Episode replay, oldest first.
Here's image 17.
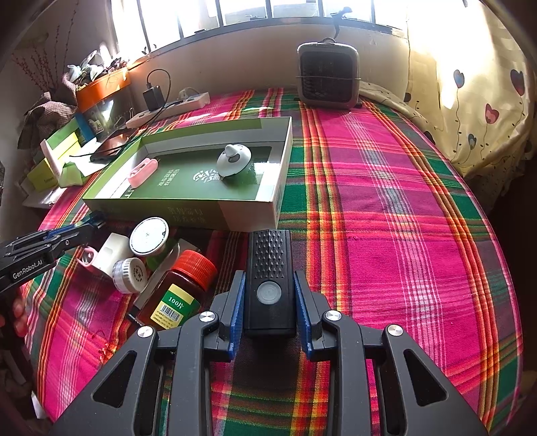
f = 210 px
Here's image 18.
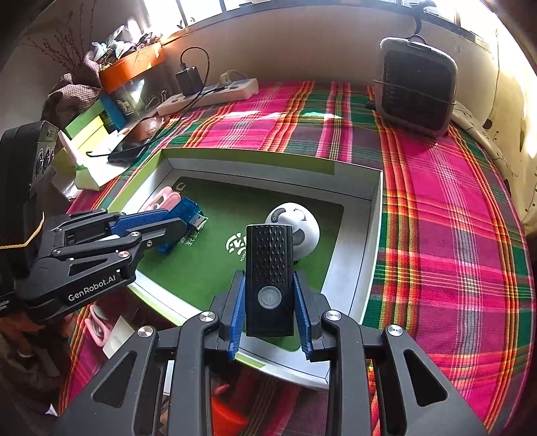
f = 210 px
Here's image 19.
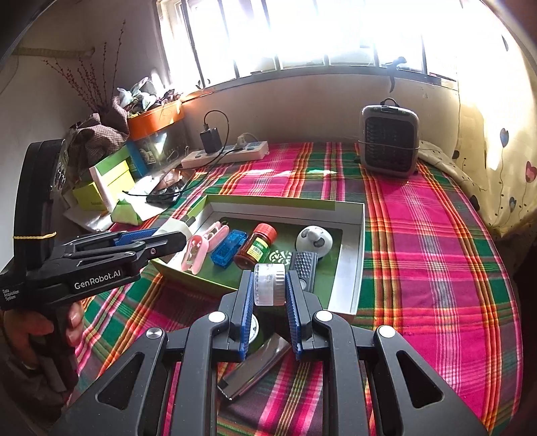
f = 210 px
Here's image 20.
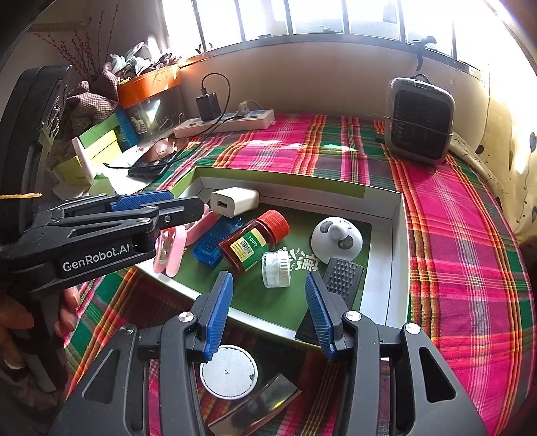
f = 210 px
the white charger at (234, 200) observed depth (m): 0.187
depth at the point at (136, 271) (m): 0.187
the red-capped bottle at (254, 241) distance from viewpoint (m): 0.157
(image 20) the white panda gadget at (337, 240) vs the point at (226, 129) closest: white panda gadget at (337, 240)
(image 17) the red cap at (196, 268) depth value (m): 0.118
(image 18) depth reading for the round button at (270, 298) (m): 0.109
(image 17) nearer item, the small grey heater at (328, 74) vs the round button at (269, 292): round button
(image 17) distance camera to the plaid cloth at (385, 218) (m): 0.156
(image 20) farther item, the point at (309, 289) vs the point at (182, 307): point at (182, 307)
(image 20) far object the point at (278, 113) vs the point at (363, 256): point at (278, 113)
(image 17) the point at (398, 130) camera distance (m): 0.268
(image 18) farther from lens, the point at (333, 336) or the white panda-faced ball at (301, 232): white panda-faced ball at (301, 232)
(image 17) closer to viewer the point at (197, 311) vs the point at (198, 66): point at (197, 311)
